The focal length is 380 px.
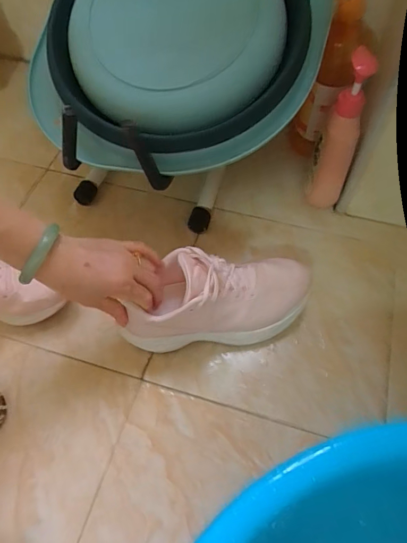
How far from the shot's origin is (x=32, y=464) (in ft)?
1.447

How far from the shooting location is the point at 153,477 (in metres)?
0.436

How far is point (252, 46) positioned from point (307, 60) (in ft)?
0.232

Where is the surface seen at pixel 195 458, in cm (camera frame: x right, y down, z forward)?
(-1.0, 21.8, 44.7)

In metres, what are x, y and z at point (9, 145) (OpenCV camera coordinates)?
(-0.363, -0.235, 0.720)

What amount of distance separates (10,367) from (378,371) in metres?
0.478

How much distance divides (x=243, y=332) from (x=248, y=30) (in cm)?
37.5

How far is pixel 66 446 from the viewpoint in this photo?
45.0cm

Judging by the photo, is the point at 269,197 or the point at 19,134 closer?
the point at 269,197

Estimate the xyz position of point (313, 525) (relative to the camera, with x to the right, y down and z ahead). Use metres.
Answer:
(0.081, 0.189, 0.285)

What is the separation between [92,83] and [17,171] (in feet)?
0.989

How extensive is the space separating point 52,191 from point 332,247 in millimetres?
482

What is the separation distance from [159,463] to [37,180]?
51.9cm

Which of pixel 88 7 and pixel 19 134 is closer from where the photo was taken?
pixel 88 7

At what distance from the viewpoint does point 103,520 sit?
411 mm

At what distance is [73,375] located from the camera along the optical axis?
19.65 inches

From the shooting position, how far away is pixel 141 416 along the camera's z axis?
1.538 ft

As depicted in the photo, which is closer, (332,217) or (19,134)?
(332,217)

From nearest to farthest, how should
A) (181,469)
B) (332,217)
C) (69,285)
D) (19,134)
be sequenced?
(69,285), (181,469), (332,217), (19,134)

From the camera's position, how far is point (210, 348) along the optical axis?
50.6cm

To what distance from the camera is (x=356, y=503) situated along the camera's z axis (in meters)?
0.290

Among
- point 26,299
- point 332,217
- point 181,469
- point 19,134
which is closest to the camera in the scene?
point 181,469

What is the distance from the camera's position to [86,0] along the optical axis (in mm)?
501
